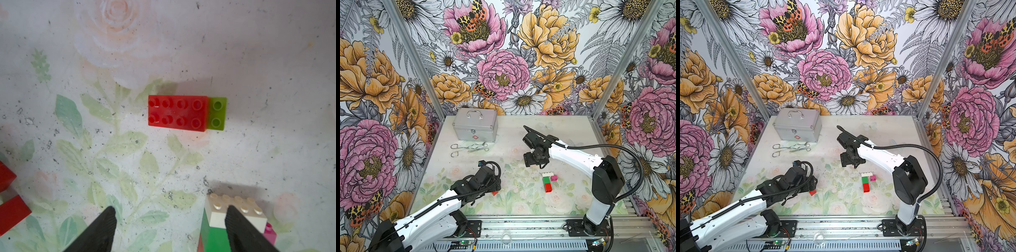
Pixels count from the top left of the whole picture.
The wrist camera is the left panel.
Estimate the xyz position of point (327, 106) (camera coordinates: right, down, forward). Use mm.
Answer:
(185, -21, 161)

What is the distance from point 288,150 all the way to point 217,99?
11.7 centimetres

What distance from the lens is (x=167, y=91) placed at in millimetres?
171

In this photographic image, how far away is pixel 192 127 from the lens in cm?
13.9

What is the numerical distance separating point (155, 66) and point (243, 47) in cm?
9.9

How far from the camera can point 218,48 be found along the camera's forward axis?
159 millimetres

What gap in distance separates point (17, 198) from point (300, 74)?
40.2 cm

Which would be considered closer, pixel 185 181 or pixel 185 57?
pixel 185 57

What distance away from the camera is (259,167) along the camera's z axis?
0.177 m

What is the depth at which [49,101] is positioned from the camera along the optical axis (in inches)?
7.17

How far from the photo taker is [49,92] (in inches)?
7.09

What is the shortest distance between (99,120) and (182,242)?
0.203m

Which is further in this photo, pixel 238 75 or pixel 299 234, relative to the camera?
pixel 299 234

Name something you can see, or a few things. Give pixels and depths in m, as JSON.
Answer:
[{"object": "long red brick", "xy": [177, 113], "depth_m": 0.144}, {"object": "white brick", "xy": [219, 209], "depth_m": 0.160}]

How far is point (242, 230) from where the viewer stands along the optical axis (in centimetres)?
6.9

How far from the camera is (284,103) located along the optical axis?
0.164 m

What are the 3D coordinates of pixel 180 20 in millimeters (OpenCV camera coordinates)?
(13, -107, 158)

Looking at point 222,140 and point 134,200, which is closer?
point 222,140
